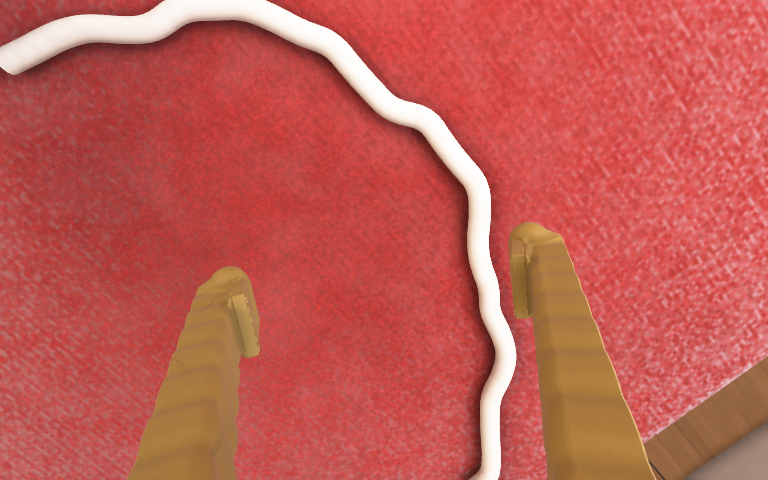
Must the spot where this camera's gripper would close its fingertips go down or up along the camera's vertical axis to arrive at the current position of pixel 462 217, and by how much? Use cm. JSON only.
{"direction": "up", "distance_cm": 3.8}

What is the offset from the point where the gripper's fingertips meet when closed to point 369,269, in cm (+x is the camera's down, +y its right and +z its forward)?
(0.1, -0.9, 8.1)

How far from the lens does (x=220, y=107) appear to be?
0.281 metres

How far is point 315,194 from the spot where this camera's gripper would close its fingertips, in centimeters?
9.8

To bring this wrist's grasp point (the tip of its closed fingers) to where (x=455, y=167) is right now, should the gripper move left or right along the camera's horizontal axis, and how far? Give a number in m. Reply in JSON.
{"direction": "right", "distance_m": 0.051}

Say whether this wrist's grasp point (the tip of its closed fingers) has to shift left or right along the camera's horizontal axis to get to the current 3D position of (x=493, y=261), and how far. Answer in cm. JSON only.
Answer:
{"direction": "right", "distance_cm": 8.6}

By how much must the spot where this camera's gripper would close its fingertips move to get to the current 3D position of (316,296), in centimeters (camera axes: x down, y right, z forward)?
(2.2, -5.0, 8.5)

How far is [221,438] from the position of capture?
11.0 centimetres

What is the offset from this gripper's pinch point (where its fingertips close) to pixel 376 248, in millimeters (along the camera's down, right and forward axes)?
(-15, -4, 78)

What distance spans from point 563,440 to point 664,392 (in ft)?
1.153

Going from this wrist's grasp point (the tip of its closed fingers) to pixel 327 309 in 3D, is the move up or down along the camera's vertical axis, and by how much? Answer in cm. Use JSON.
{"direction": "down", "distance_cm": 3.2}

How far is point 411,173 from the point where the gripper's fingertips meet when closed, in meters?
0.098

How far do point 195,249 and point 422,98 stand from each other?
7.76 inches

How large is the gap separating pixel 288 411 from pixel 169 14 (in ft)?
0.977

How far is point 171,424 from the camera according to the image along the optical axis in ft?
0.349

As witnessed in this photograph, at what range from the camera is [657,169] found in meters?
0.307

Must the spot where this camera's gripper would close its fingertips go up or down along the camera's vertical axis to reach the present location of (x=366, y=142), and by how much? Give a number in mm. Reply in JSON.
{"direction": "up", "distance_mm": 90}

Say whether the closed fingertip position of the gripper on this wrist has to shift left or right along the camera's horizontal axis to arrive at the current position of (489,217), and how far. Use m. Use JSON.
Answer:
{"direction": "right", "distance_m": 0.077}

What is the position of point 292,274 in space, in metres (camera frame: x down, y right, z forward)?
(0.026, -0.069, 0.312)

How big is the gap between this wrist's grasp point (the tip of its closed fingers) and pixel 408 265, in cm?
8.5
